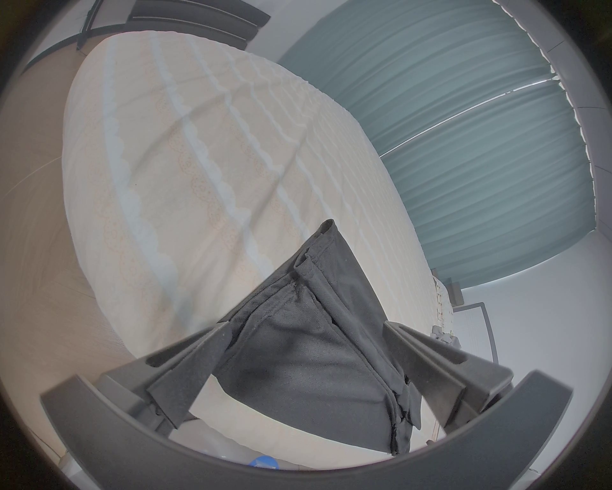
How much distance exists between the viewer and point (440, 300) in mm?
1106

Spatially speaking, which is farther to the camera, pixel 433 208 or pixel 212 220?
pixel 433 208

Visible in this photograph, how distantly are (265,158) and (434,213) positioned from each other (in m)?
1.747

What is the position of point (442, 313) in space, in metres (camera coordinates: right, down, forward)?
(1.051, 0.523, 0.988)

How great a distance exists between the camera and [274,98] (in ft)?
0.872

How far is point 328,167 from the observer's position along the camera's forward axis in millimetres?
314

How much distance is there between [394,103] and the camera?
107.2cm

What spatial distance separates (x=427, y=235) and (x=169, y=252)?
1.919 m

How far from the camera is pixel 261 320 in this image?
0.124 m

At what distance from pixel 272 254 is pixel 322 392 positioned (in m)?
0.150

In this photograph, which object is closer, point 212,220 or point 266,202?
point 212,220

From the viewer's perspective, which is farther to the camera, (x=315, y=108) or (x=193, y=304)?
(x=315, y=108)

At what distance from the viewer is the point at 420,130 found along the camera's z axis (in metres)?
1.079

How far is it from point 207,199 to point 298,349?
0.154m

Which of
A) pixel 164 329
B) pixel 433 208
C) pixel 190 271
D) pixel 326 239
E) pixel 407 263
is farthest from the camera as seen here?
pixel 433 208

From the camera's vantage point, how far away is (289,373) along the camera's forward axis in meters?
0.123

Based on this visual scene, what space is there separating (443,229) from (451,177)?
506mm

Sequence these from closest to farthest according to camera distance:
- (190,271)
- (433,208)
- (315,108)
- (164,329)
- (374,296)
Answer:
(164,329)
(190,271)
(374,296)
(315,108)
(433,208)

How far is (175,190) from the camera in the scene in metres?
0.106

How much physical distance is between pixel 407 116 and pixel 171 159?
1758 mm

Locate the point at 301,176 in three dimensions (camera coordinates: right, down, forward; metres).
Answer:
(-0.007, -0.102, 0.236)

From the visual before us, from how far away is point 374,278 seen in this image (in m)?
0.307

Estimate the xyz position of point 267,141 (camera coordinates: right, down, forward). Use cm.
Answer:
(-5.3, -14.3, 20.3)
